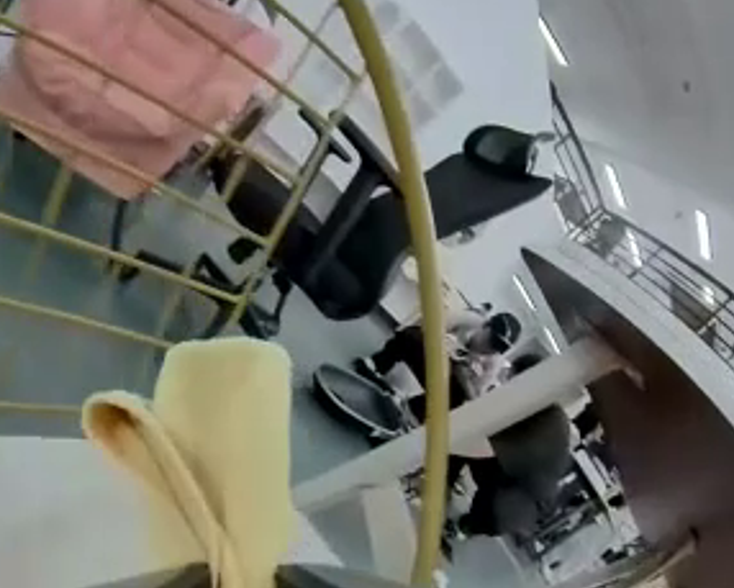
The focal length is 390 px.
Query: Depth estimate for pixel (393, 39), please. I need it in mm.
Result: Around 2925 mm.
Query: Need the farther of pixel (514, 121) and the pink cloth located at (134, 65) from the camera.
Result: Pixel (514, 121).
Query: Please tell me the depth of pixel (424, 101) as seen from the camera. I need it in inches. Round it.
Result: Around 127 in.
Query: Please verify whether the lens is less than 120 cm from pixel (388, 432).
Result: No.
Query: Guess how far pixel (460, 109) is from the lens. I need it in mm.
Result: Around 3362 mm.
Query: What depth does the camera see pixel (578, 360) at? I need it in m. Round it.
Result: Around 0.40 m.
